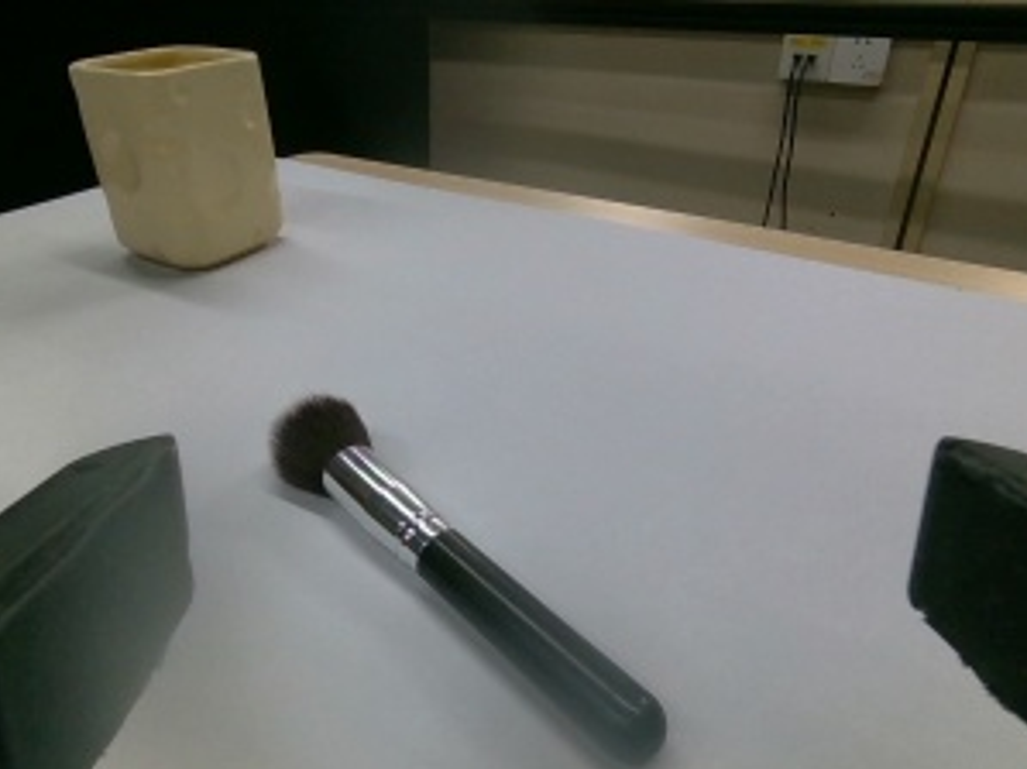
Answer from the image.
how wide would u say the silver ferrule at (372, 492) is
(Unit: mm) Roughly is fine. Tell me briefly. 17 millimeters, roughly.
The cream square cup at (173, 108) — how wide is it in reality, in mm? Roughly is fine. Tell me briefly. Probably around 97 millimeters.
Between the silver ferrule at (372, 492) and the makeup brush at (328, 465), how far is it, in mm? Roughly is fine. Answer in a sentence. I get 22 millimeters.
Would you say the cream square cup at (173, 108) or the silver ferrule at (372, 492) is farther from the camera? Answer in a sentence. It would be the cream square cup.
